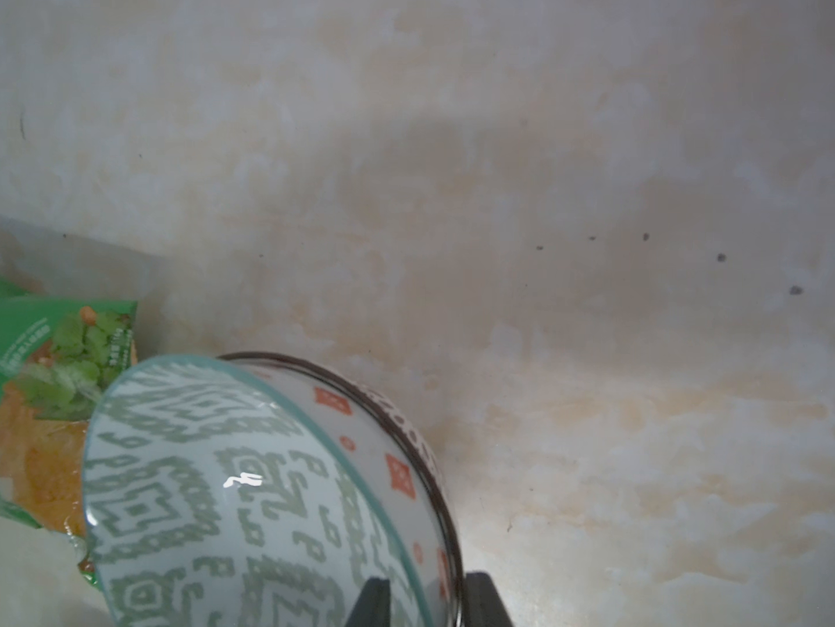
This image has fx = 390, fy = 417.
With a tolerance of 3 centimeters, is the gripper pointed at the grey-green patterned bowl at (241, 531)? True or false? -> False
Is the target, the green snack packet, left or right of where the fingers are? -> left
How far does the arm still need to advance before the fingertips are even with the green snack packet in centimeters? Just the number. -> 7.0
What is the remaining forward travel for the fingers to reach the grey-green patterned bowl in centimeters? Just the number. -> 2.7
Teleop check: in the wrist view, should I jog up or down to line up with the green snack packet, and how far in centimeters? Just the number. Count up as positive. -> 1.8
